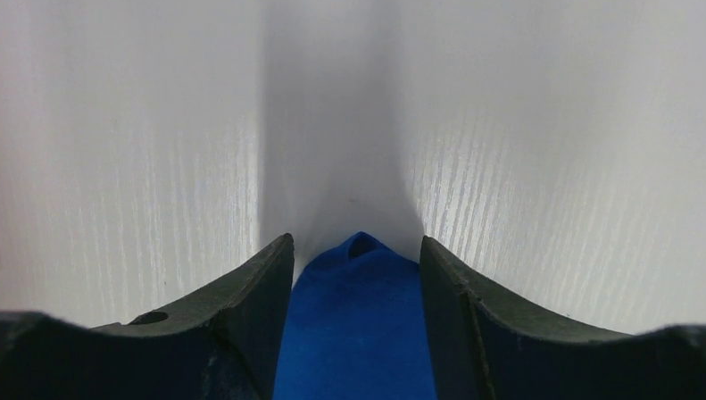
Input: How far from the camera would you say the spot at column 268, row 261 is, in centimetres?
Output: 11.1 centimetres.
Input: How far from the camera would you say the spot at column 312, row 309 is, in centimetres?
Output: 15.4 centimetres.
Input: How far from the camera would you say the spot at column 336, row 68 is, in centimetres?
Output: 13.5 centimetres.
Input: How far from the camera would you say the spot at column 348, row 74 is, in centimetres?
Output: 13.6 centimetres.
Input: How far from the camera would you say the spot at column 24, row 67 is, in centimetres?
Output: 13.4 centimetres.
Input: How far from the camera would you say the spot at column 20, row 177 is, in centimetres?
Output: 14.5 centimetres.
